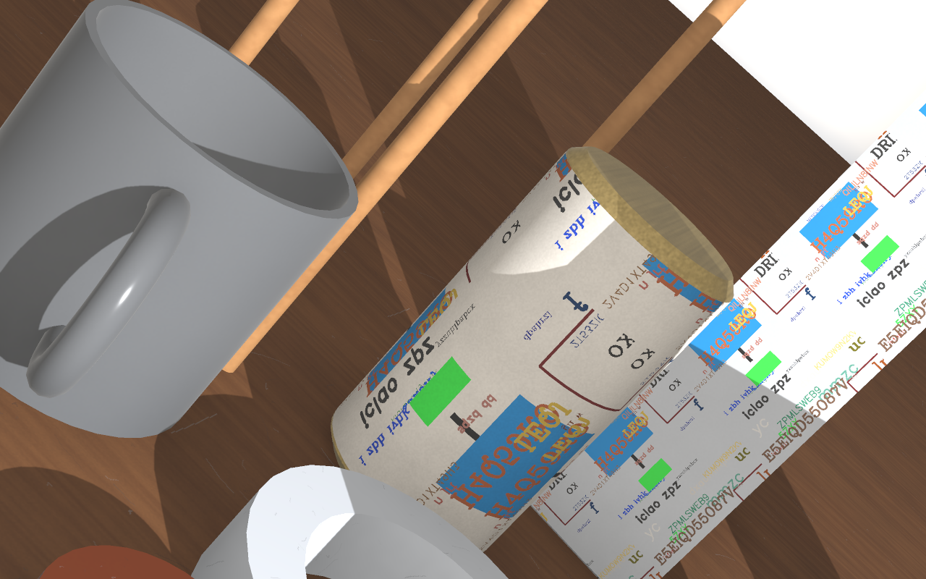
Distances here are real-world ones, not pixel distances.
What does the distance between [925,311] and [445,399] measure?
164 millimetres

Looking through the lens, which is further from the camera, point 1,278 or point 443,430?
point 443,430

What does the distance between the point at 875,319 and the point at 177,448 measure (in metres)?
0.230

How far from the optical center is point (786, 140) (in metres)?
3.180

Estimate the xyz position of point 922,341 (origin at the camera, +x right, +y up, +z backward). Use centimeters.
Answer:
(63.9, -7.3, -182.7)

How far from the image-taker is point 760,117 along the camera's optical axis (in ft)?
10.411

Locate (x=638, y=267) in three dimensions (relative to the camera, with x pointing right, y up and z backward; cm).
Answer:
(4.8, 0.6, -36.3)

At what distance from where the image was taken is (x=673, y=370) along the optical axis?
461 mm

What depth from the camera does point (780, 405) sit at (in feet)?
1.468

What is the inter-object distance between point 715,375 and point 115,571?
0.247m

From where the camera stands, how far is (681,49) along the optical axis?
420 mm

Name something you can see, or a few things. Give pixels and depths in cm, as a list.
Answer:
- mug (126, 167): 30.1 cm

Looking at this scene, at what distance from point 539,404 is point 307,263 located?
0.083 m

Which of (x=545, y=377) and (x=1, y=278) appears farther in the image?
(x=545, y=377)

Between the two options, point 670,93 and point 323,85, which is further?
point 670,93

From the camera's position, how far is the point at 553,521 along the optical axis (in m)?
0.480

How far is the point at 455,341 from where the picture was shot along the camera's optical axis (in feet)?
1.262

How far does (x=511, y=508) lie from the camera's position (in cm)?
40.1
